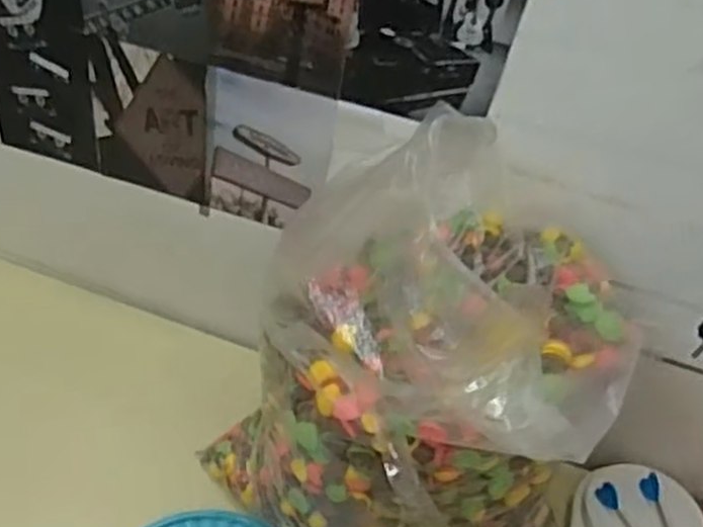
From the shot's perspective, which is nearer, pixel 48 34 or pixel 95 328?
pixel 48 34

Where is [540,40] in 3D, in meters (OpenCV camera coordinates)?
(0.128, -0.154, 0.601)

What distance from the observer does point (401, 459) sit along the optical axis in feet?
1.704

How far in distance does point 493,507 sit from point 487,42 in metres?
0.345

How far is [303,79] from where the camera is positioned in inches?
26.39

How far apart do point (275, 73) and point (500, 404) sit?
0.348 m

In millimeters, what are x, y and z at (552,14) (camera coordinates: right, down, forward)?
(132, -167, 586)

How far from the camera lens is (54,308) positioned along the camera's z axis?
34.96 inches

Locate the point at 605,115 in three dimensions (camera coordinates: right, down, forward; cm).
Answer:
(18.0, -10.5, 62.9)

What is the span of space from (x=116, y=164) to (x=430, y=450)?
44.3 cm

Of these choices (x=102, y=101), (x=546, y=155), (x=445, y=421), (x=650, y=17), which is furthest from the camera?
(x=102, y=101)

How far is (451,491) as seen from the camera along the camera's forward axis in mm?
577

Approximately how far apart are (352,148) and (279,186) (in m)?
0.090

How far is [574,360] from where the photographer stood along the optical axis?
57.8cm

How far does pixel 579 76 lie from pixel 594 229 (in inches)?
5.25

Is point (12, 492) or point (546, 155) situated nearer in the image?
point (546, 155)

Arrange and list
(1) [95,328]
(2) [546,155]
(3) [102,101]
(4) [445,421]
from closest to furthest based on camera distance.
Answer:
1. (4) [445,421]
2. (2) [546,155]
3. (3) [102,101]
4. (1) [95,328]

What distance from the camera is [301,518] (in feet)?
2.080

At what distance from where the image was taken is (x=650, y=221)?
0.672 meters

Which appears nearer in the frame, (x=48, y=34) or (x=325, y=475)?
(x=325, y=475)

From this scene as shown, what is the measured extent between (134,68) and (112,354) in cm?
33.7

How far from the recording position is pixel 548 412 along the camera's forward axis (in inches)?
19.02

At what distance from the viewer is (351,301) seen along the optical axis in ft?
1.687
